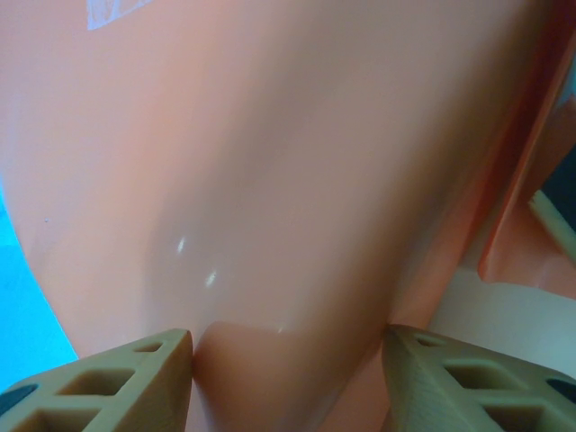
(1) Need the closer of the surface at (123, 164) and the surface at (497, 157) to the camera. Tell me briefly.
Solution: The surface at (497, 157), it seems.
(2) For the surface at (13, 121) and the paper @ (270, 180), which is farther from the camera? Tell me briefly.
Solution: Looks like the surface at (13, 121).
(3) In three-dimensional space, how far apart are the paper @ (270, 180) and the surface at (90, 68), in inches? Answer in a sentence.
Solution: I get 4.0 inches.
